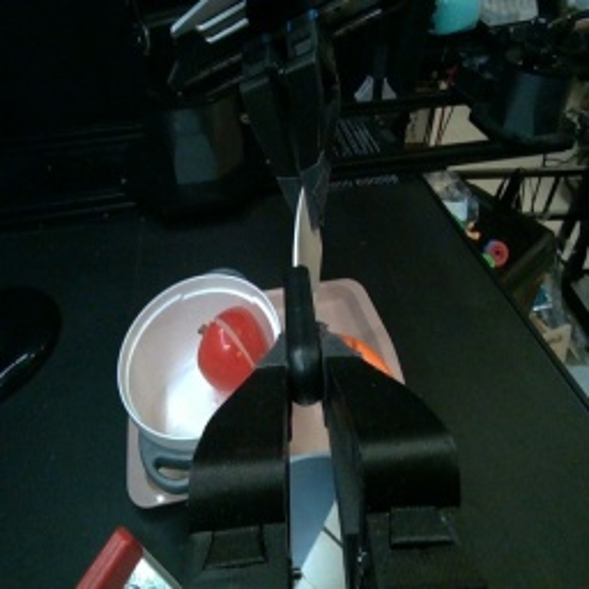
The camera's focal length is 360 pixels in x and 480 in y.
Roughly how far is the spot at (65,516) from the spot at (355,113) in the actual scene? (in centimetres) 48.9 cm.
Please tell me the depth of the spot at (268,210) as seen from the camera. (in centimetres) 40.6 cm.
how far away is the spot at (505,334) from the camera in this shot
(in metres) 0.303 m.
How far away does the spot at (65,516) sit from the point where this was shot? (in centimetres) 22.3 cm.
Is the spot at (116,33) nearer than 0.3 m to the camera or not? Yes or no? No.
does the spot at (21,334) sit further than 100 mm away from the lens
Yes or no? Yes.
